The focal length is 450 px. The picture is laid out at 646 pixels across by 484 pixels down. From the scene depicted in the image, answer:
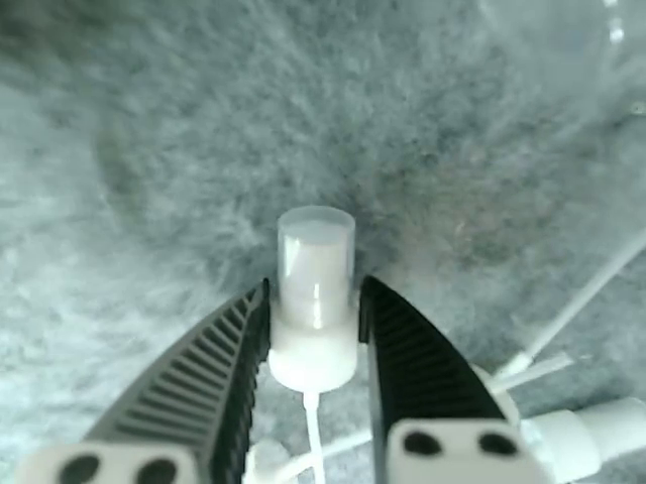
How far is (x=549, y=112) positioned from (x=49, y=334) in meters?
0.14

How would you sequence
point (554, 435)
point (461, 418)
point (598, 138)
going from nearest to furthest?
1. point (461, 418)
2. point (598, 138)
3. point (554, 435)

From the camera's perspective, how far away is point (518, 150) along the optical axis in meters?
0.11

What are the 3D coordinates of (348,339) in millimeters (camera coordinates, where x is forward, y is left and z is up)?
(116, -7, -24)

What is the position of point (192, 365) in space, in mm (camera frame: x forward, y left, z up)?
(93, 27, -24)

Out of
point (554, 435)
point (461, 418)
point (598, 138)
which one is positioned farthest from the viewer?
point (554, 435)

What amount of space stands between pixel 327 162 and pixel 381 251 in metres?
0.03

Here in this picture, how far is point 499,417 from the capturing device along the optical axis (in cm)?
8.0

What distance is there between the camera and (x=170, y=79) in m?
0.09

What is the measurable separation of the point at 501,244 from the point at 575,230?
0.067ft

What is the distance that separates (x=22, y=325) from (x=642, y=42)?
16.5 centimetres

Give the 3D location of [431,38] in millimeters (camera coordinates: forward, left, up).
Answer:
(93, -22, 42)

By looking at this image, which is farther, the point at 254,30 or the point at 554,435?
the point at 554,435

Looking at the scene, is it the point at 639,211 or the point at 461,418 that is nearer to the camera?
the point at 461,418

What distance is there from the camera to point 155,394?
0.09m

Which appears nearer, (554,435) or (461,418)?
(461,418)

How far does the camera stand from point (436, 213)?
11.6 cm

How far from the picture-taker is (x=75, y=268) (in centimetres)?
11.4

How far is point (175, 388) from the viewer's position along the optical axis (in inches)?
3.45

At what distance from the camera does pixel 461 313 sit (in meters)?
0.14

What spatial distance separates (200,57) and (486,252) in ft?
0.28

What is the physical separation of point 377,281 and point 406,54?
56 mm

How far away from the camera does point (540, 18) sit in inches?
3.67
